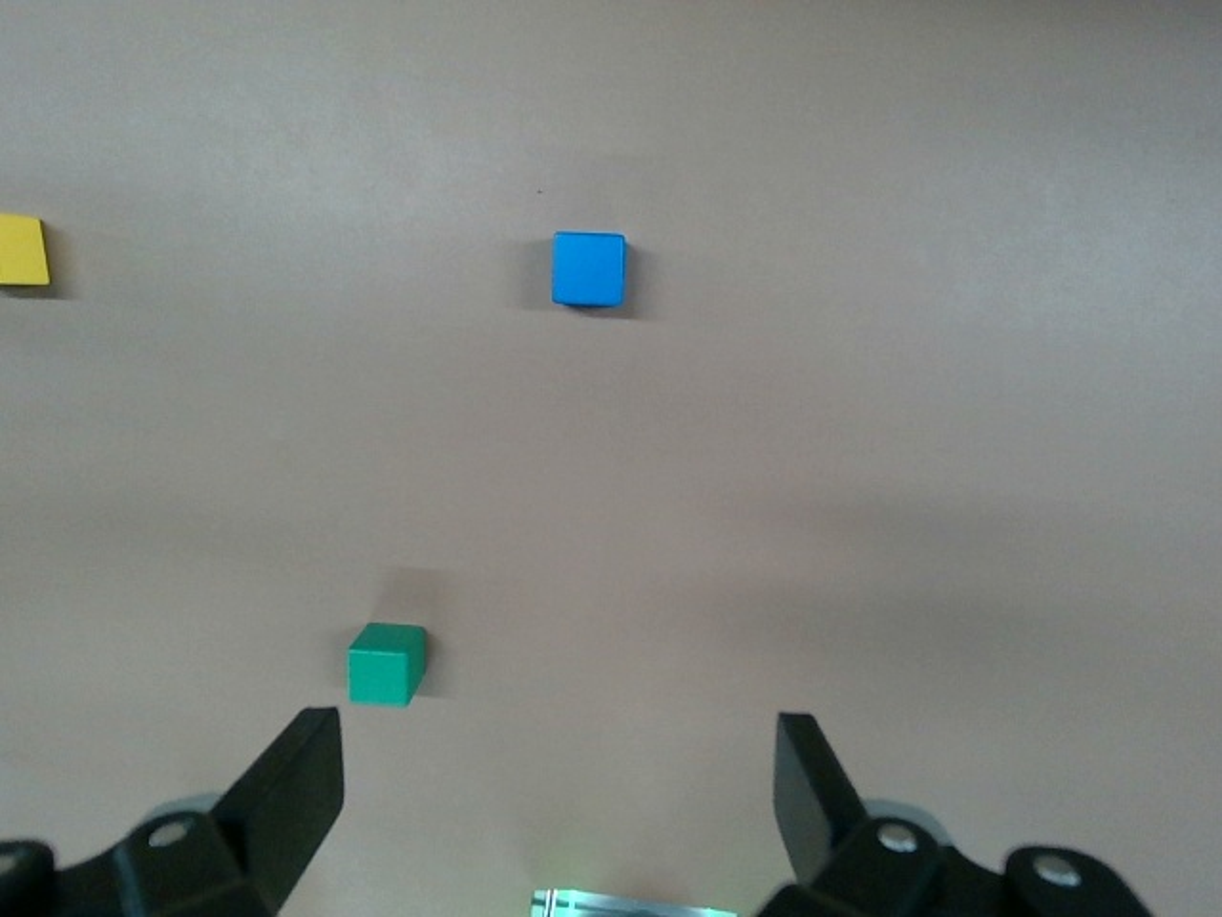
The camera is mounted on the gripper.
From the image, the width of the blue cube is estimated at 5.4 cm.
The distance from the camera to the blue cube is 52.2 cm.
